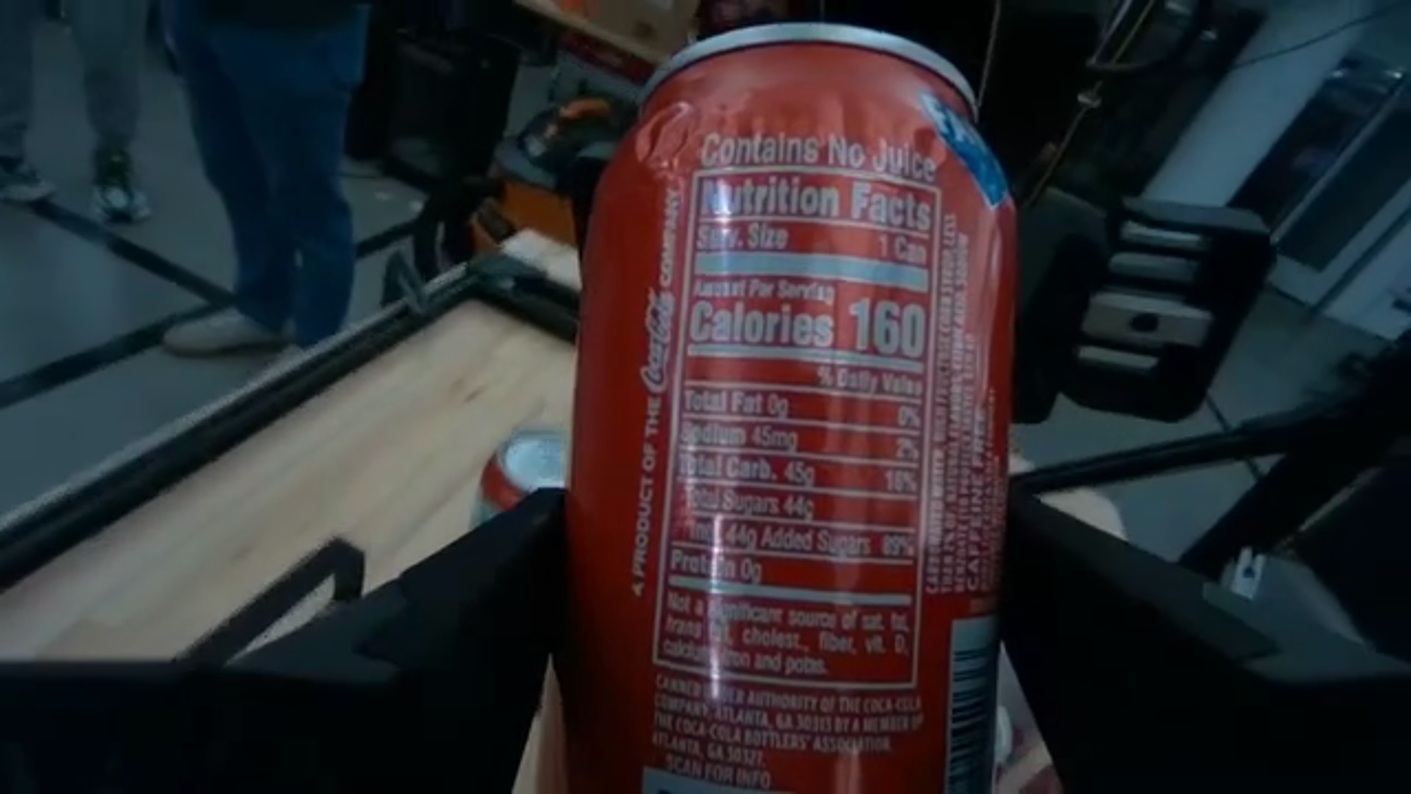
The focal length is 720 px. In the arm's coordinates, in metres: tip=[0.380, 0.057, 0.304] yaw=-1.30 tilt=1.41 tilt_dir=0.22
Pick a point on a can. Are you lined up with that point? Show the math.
Can: pixel (790, 400)
Where the gripper would land, going straight down: (775, 527)
Offset right in the image ~ -0.011 m, ignoring height (the point only appears right of the landing spot because of the viewpoint)
Offset up in the image ~ -0.019 m, ignoring height (the point only appears above the landing spot because of the viewpoint)
Image right, in the arm's axes = (cos(yaw), sin(yaw)) = (cos(-1.30), sin(-1.30)) = (0.267, -0.964)
Image up, in the arm's axes = (-sin(yaw), cos(yaw)) = (0.964, 0.267)
Move = offset right * image right + offset up * image up = -0.011 * (0.267, -0.964) + (-0.019) * (0.964, 0.267) = (-0.021, 0.006) m
Goal = tip + move = (0.380, 0.057) + (-0.021, 0.006) = (0.359, 0.063) m
Distance to move = sqrt((-0.021)**2 + 0.006**2) = 0.022 m
Lined up (within 0.02 m)? 0.022 >= 0.02, so no
